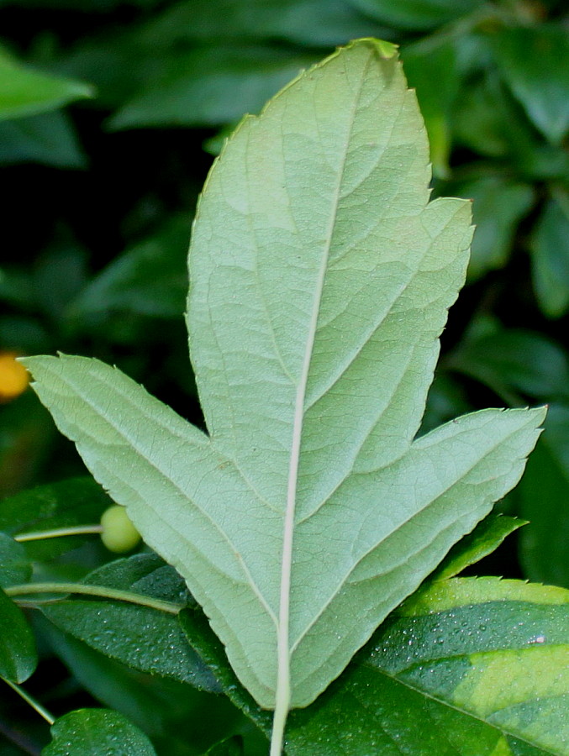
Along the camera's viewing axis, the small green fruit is 16.1 centimeters out.
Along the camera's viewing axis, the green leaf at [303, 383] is 13.7 centimeters out.
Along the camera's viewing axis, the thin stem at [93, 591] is 14.8 centimeters out.
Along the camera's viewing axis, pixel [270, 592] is 13.7 centimeters out.
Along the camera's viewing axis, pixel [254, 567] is 13.7 centimeters out.
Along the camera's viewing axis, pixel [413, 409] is 13.7 centimeters out.
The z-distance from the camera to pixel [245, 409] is 13.7 centimeters.
